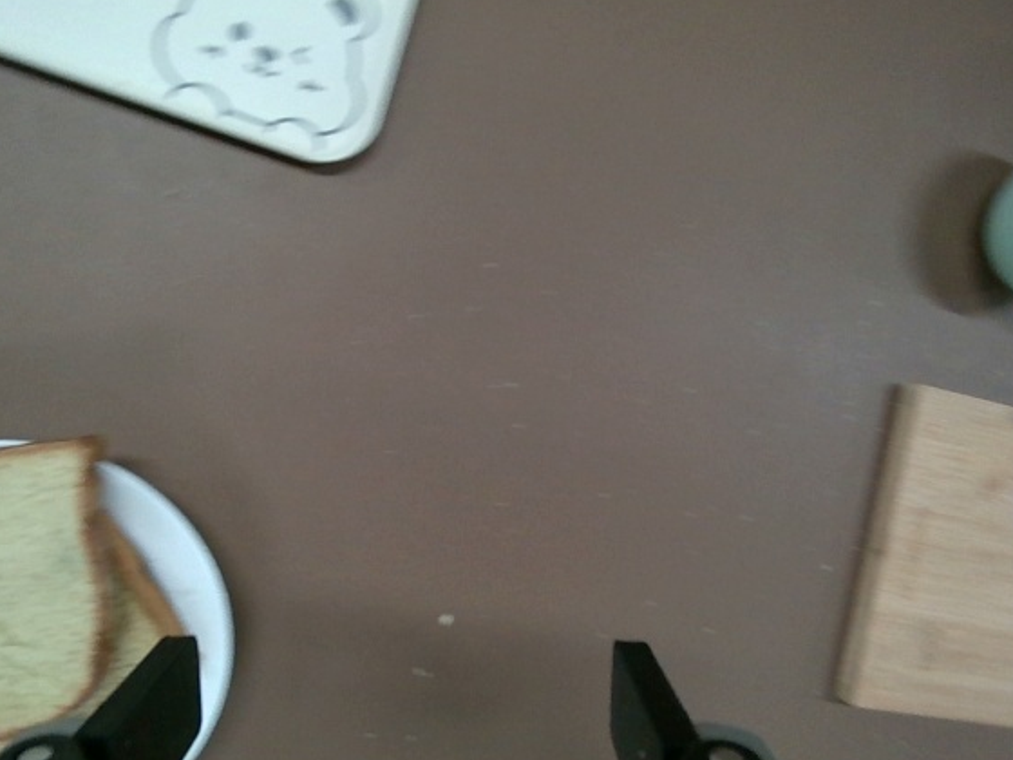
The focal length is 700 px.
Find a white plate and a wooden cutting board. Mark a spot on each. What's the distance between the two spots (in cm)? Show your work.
White plate: pixel (154, 525), depth ≈ 38.2 cm
Wooden cutting board: pixel (937, 645), depth ≈ 51.3 cm
Gap across the image ≈ 53.3 cm
Depth gap = 51.3 − 38.2 = 13.1 cm
Total distance = √(gap across the image² + depth gap²) = √(53.3² + 13.1²) = 54.9 cm
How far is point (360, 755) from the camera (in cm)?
44.1
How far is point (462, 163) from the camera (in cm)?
43.7
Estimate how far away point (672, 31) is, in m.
0.463
